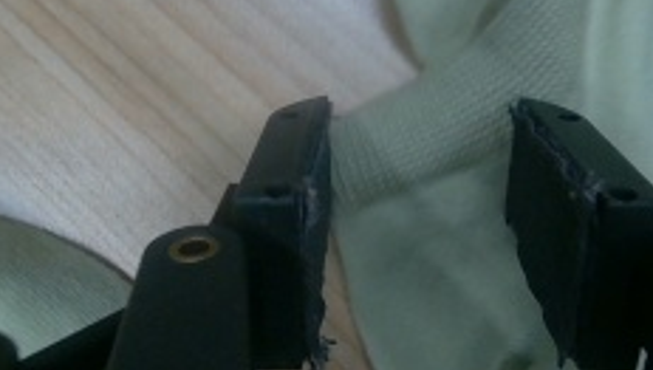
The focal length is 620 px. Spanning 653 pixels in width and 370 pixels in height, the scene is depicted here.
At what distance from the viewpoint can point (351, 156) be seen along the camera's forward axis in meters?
0.100

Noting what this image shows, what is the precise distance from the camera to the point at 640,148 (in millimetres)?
100

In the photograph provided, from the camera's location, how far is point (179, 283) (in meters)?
0.060

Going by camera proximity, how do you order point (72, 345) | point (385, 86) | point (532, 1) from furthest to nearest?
1. point (385, 86)
2. point (532, 1)
3. point (72, 345)

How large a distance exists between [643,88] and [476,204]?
0.118 feet

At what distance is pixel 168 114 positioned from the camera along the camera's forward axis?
117mm

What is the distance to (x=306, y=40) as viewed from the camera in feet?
0.389

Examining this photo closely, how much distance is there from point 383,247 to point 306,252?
0.111 ft

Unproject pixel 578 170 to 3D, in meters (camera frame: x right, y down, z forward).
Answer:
(0.029, -0.002, 0.068)

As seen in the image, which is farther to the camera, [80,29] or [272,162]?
[80,29]

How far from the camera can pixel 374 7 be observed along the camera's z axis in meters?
0.119

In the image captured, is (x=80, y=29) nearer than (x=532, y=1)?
No

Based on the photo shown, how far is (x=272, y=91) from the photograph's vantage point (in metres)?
0.117

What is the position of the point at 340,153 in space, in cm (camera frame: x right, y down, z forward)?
(0.2, -0.5, 10.0)

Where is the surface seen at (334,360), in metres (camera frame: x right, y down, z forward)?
(0.002, 0.030, 0.111)

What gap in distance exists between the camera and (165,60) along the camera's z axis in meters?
0.118

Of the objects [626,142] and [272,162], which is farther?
[626,142]

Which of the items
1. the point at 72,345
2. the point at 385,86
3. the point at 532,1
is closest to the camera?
the point at 72,345

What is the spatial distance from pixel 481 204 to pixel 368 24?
44 mm

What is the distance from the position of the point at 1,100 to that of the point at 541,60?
0.098 m

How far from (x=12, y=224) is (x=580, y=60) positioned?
101mm

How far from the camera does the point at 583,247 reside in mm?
65

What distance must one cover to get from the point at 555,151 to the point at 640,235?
0.64 inches
